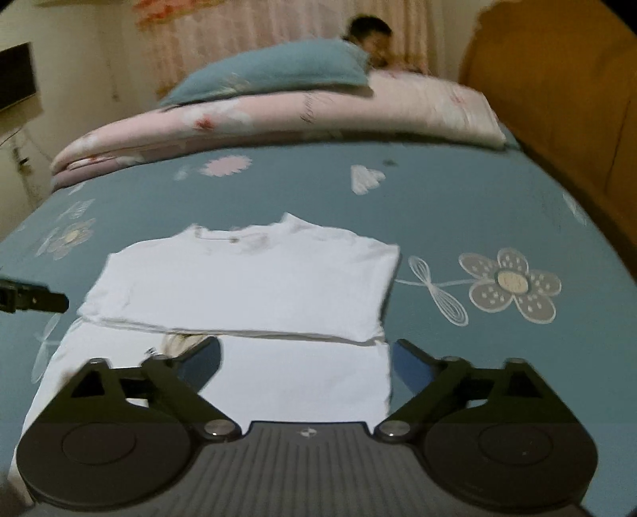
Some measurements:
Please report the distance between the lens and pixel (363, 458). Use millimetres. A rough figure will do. 48 millimetres
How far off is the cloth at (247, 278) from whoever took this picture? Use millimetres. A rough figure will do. 391 millimetres
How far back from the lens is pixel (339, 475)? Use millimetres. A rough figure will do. 44 millimetres
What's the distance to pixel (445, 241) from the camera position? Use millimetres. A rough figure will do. 419 millimetres
